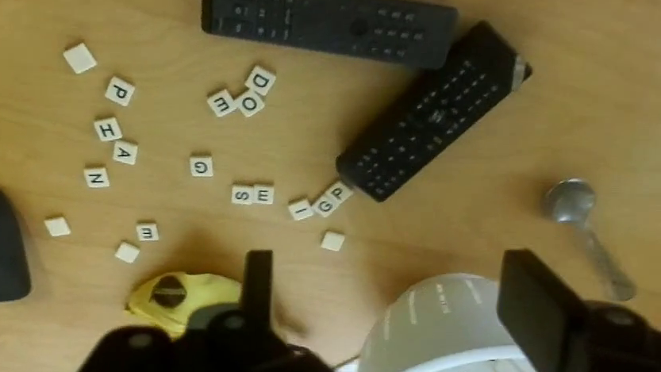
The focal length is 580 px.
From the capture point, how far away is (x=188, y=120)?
1.596 feet

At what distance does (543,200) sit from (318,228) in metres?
0.21

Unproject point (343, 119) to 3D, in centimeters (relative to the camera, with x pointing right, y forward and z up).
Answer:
(1.1, 49.3, 5.6)

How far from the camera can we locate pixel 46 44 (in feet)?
1.45

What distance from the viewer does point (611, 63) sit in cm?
47.7

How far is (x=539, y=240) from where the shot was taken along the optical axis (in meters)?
0.58

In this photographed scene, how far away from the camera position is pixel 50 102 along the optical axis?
1.542ft

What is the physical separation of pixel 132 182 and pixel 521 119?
1.124 feet

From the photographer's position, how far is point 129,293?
0.60 metres

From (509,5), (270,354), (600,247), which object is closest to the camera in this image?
(270,354)

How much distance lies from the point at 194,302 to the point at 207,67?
24.0cm

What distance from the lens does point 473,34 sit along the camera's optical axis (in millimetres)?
443

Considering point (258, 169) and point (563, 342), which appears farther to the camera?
point (258, 169)

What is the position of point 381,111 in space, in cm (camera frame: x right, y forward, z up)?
(4.1, 49.2, 6.2)

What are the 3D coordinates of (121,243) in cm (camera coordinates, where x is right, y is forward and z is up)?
(-20.6, 55.9, -5.6)

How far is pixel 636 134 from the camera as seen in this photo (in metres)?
0.52

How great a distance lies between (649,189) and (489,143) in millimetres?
159

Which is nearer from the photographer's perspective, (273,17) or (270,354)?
(270,354)

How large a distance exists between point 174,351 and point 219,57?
14.60 inches

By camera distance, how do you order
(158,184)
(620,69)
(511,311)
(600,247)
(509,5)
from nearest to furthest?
(511,311)
(509,5)
(620,69)
(158,184)
(600,247)

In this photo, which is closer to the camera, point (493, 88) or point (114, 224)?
point (493, 88)

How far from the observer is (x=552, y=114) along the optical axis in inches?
19.72

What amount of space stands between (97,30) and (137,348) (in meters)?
0.39
